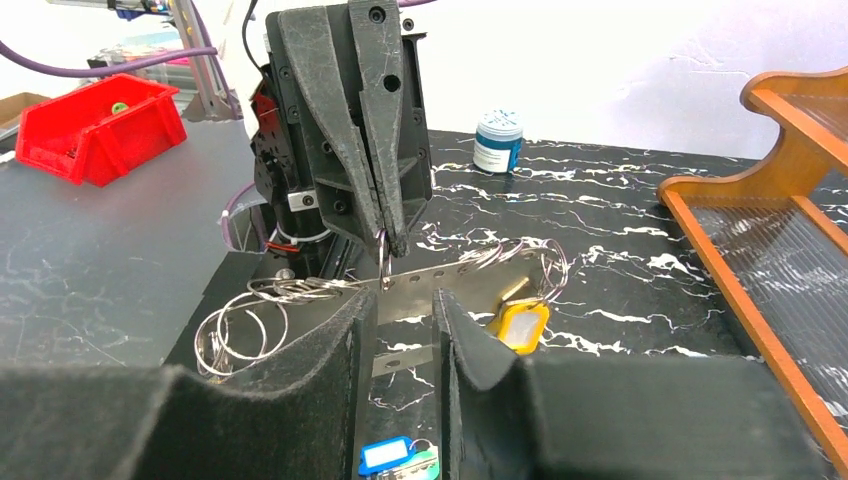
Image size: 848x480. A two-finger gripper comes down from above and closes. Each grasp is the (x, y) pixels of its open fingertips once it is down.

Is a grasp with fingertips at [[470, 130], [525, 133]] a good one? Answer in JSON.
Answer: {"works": true}

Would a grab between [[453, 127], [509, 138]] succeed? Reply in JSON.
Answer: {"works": false, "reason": "finger_hits_object"}

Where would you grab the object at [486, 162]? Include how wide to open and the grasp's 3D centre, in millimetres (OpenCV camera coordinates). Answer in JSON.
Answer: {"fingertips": [[469, 134], [527, 141]], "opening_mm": 81, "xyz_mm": [102, -148, 603]}

